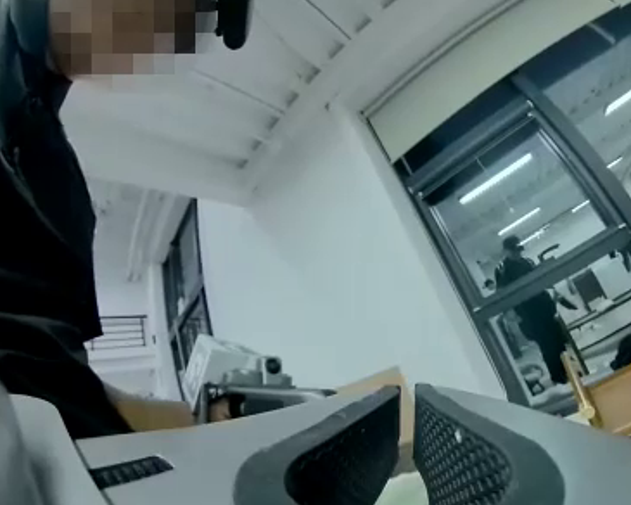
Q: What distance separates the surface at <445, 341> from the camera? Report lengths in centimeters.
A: 96 cm
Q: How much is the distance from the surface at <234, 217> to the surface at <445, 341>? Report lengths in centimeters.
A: 217 cm
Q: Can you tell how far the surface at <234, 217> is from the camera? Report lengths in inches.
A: 100 in
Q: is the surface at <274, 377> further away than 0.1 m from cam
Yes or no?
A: yes
